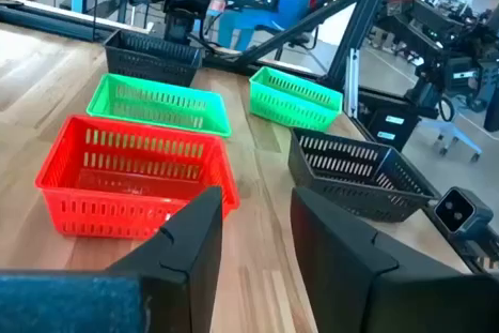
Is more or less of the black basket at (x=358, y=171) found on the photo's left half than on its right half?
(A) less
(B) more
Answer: (A) less
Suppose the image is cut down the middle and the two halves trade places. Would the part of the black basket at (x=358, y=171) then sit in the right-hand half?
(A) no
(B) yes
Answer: (A) no
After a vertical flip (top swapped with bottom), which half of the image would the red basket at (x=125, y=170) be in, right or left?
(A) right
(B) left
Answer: (B) left
